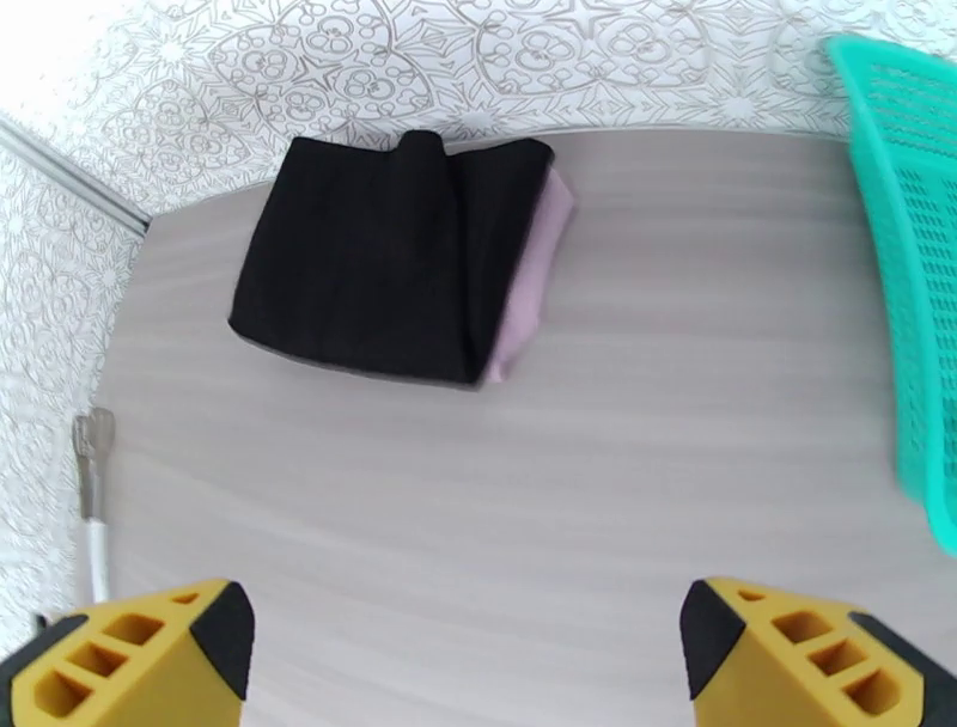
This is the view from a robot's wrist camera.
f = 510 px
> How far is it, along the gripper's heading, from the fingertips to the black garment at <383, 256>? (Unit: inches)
11.1
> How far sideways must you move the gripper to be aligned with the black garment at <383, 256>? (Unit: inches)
left 2.6
